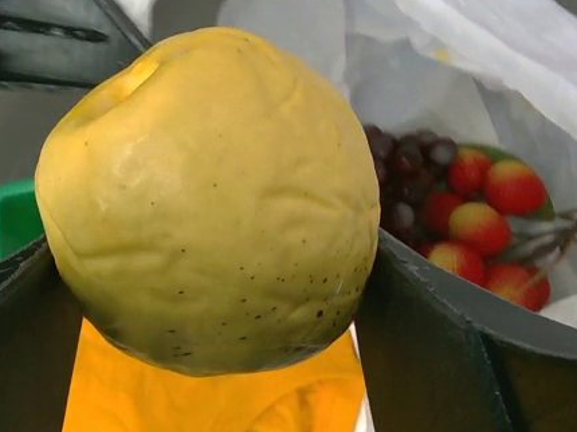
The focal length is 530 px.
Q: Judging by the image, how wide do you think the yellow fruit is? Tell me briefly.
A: Close to 7 cm.
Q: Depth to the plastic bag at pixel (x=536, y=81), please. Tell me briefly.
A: The plastic bag at pixel (x=536, y=81) sits about 16 cm away.
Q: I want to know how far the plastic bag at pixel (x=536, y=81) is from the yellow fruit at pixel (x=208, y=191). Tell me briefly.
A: Approximately 12 cm.
